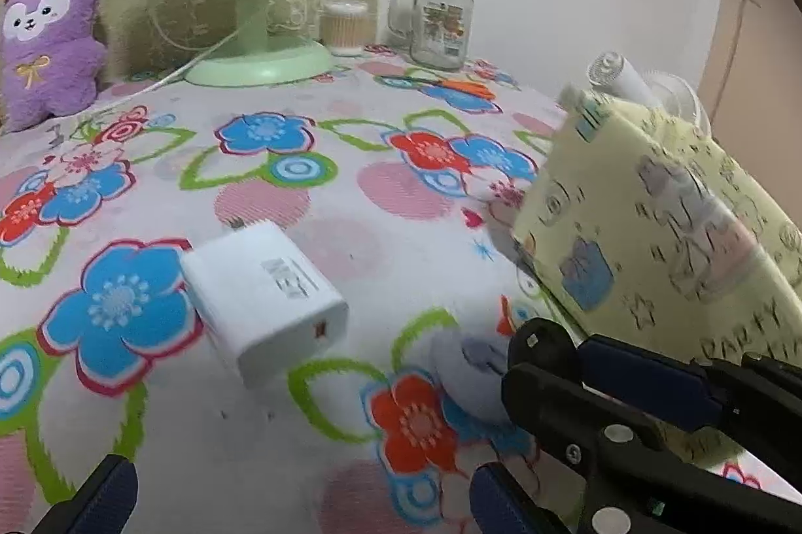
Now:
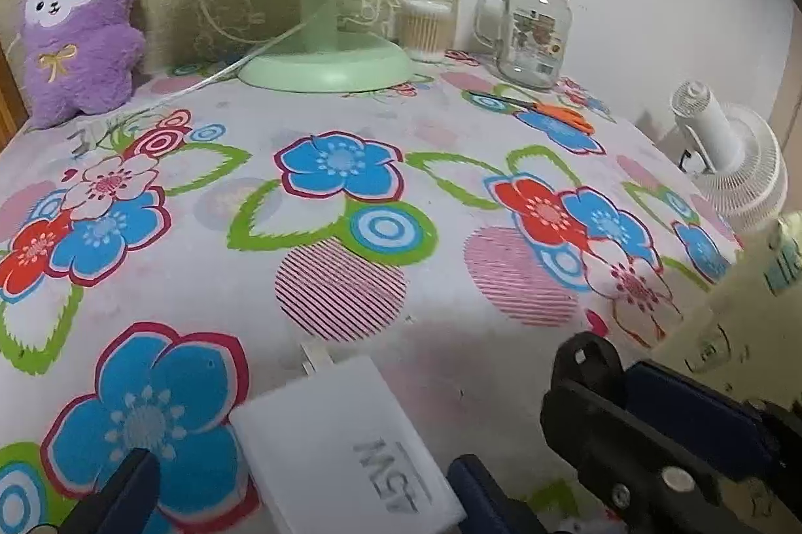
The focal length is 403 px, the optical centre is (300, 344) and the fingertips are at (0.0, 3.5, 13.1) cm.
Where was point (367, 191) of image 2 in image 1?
[285, 147]
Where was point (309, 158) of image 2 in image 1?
[241, 130]
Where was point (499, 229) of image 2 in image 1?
[389, 163]
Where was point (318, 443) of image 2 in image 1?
[237, 265]
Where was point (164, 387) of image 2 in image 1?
[134, 274]
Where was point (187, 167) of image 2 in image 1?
[146, 145]
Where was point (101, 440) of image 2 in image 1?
[85, 313]
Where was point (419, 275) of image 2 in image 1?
[321, 193]
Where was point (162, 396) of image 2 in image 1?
[132, 279]
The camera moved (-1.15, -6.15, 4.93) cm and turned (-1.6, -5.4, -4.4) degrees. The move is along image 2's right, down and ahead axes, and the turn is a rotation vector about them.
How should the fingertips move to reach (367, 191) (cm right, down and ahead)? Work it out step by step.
Same point in image 1: (285, 147)
Lens distortion: too large to triangulate
Estimated depth ≈ 20.1 cm
Right of the camera ≈ 3.6 cm
Down from the camera ≈ -8.1 cm
Offset = (right, down, depth) - fingertips = (3.6, -8.1, 20.1) - (0.0, 3.5, 13.1) = (3.6, -11.6, 7.0) cm
Between the fingers? no
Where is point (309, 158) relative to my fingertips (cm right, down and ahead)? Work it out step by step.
Same point in image 1: (241, 130)
Lens distortion: too large to triangulate
Estimated depth ≈ 22.3 cm
Right of the camera ≈ 0.6 cm
Down from the camera ≈ -11.1 cm
Offset = (right, down, depth) - fingertips = (0.6, -11.1, 22.3) - (0.0, 3.5, 13.1) = (0.6, -14.6, 9.2) cm
Between the fingers? no
